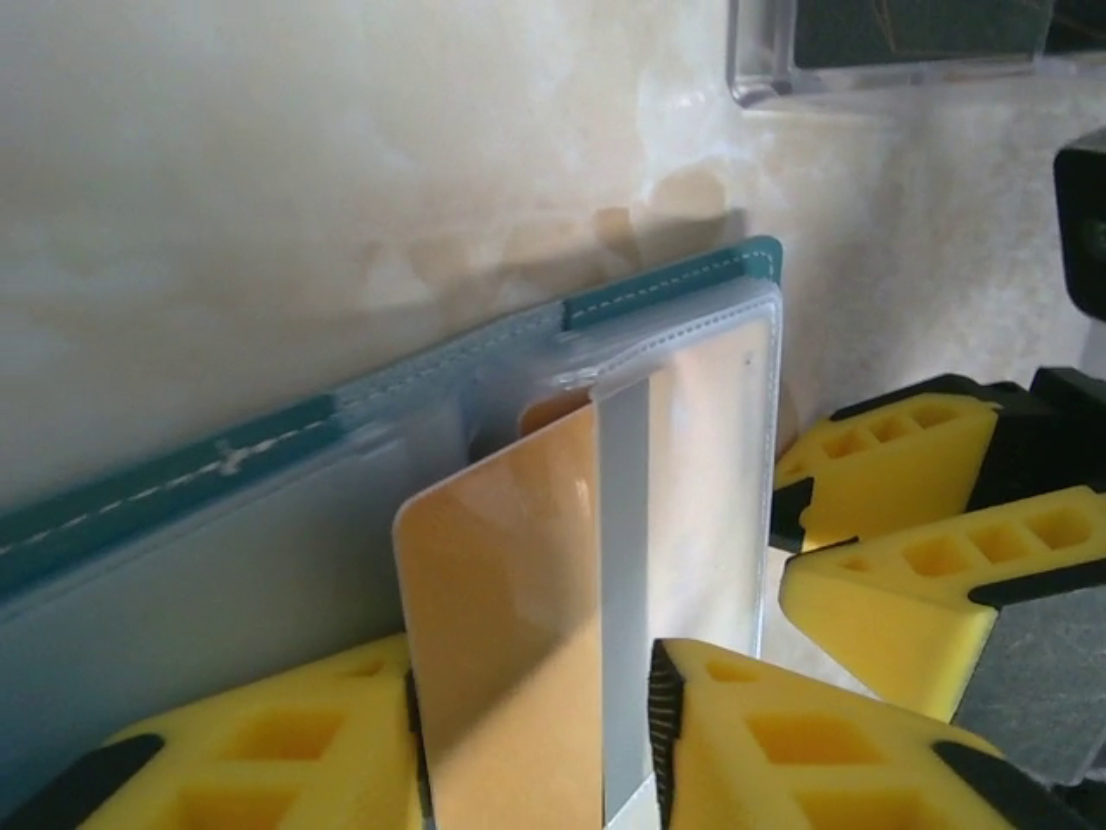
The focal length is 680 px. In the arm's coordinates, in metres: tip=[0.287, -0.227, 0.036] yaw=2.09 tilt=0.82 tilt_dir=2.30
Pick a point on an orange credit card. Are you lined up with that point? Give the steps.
Orange credit card: pixel (502, 659)
Going straight down, the gripper lands at: (547, 669)
Error right in the image ≈ -0.009 m
Error up in the image ≈ 0.006 m
Image right, in the arm's axes = (cos(yaw), sin(yaw)) = (cos(2.09), sin(2.09)) = (-0.496, 0.868)
Image up, in the arm's axes = (-sin(yaw), cos(yaw)) = (-0.868, -0.496)
Move = error right × image right + error up × image up = -0.009 × (-0.496, 0.868) + 0.006 × (-0.868, -0.496) = (-0.001, -0.011) m
New position = tip + move = (0.287, -0.227) + (-0.001, -0.011) = (0.286, -0.238) m
Length of the move = √((-0.001)² + (-0.011)²) = 0.011 m
Lined up (within 0.02 m)? 0.011 < 0.02, so yes
